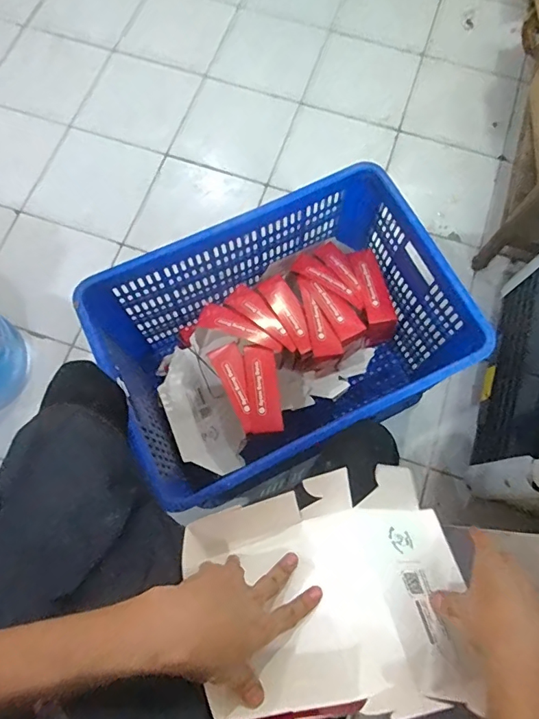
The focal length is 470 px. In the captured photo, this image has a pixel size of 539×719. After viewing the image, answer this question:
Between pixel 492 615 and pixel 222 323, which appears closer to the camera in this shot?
pixel 492 615

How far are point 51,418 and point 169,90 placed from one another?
1.17 m

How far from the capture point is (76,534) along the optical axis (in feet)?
1.58

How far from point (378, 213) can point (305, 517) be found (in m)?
0.67

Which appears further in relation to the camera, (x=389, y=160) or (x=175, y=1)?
(x=175, y=1)

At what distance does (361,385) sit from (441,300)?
0.32m

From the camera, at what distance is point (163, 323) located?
1.04 metres

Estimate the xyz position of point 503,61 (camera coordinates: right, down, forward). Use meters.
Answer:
(0.720, -0.916, 1.451)

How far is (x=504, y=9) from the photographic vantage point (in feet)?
4.85

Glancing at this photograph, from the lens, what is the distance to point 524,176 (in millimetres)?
1145

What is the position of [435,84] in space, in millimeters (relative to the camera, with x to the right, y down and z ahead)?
(502, -832, 1430)

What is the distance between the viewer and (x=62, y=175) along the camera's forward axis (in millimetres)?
1300

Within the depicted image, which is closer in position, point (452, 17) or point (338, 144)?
point (338, 144)

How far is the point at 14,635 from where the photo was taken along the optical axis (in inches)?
12.72

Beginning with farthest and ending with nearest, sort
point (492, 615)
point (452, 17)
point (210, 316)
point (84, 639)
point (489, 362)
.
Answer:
point (452, 17) > point (489, 362) > point (210, 316) > point (492, 615) > point (84, 639)

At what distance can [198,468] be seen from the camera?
962 millimetres

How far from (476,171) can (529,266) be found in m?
0.45

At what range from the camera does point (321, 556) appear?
48.7cm

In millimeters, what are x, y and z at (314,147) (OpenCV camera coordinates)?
(127, -597, 1331)

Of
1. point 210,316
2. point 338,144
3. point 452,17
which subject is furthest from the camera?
point 452,17

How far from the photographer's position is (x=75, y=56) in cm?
146.5

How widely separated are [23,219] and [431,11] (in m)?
1.39

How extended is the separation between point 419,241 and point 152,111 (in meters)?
0.94
